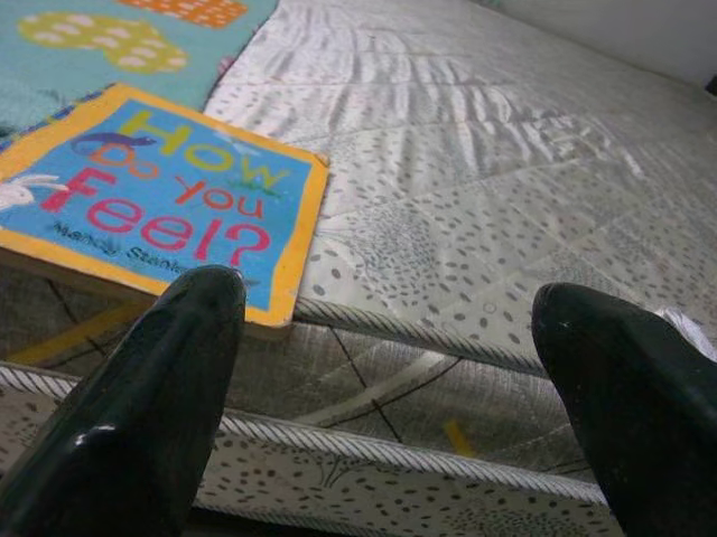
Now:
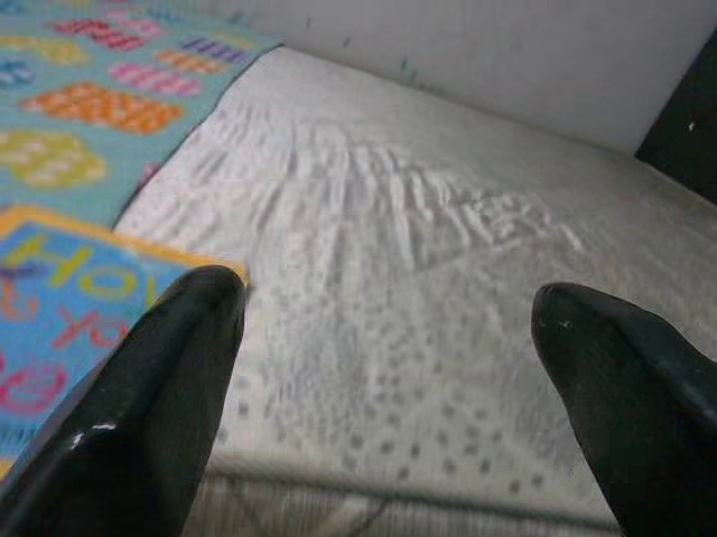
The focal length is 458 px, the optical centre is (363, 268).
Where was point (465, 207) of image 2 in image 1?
[525, 124]
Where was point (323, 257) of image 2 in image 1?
[393, 156]
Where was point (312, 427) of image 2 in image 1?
[394, 294]
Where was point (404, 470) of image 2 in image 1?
[475, 335]
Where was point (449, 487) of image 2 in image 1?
[514, 353]
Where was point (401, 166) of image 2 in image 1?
[462, 79]
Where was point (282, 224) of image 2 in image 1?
[353, 123]
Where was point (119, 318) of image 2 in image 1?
[223, 187]
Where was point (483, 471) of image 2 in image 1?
hidden
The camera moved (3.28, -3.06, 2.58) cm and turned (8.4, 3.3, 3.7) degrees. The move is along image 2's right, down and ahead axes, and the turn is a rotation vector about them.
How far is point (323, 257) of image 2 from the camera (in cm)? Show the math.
In image 1: (393, 156)
Lens distortion: small
With the camera's turn undone = (393, 156) rotated by (-8.4, -3.3, -3.7) degrees = (361, 224)
Disparity in x = 361 - 323 = 38 px
Pixels from centre = 361 - 363 = -2 px
Depth = (focal length * move right - pixels from centre * move ahead) / disparity = (458 * 3.28 - (-2) * 2.58) / 38 = (1502.24 - (-5.16)) / 38 = 1507.4 / 38 = 39.7 cm
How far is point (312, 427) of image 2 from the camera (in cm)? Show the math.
In image 1: (394, 294)
Lens distortion: small
With the camera's turn undone = (394, 294) rotated by (-8.4, -3.3, -3.7) degrees = (372, 361)
Disparity in y = 361 - 427 = -66 px
Pixels from centre = 361 - 268 = 93 px
Depth = (focal length * move down - pixels from centre * move ahead) / disparity = (458 * (-3.06) - 93 * 2.58) / (-66) = (-1401.48 - 239.94) / (-66) = -1641.42 / (-66) = 24.9 cm
